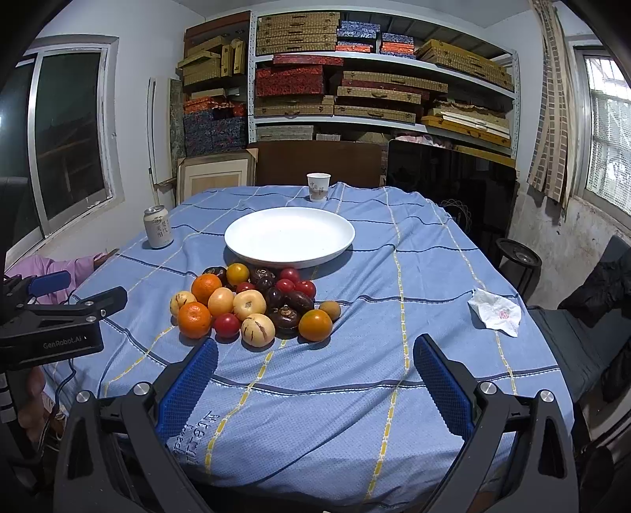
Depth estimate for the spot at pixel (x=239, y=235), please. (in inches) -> 19.1 in
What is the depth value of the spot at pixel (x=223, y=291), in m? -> 0.300 m
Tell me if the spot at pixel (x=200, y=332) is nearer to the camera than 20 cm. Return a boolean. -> False
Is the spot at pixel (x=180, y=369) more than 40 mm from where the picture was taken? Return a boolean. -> True
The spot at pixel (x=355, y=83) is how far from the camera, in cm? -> 122.6 cm
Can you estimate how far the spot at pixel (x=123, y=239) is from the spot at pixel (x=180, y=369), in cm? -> 164.9 cm
